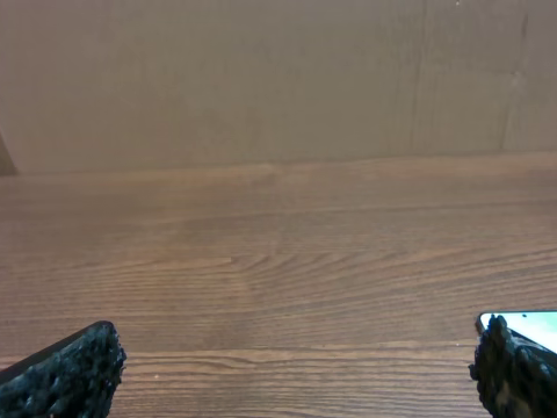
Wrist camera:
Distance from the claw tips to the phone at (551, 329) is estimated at 27.8 centimetres.
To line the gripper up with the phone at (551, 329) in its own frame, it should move 19.1 centimetres to the right and 13.7 centimetres down.
